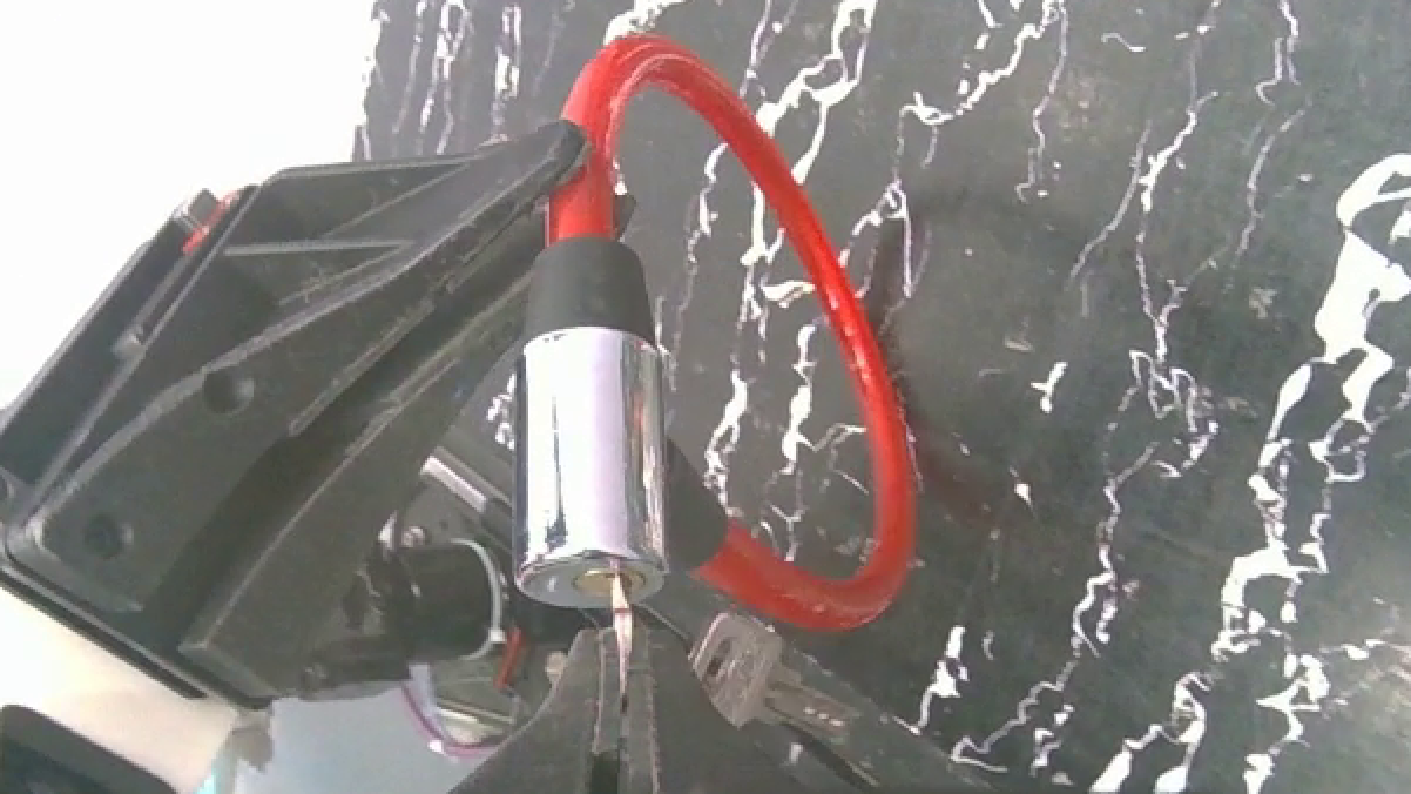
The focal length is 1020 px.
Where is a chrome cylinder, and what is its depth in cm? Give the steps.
Location: (590, 369)
Opposite edges: (591, 327), (591, 607)
Size in pixels = 607 - 327 = 280 px
True size ≈ 4.4 cm
Distance = focal length × true size / size in pixels = 1020 × 4.4 / 280 = 16.0 cm
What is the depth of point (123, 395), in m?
0.19
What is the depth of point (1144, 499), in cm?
30.2
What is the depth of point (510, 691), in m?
0.55
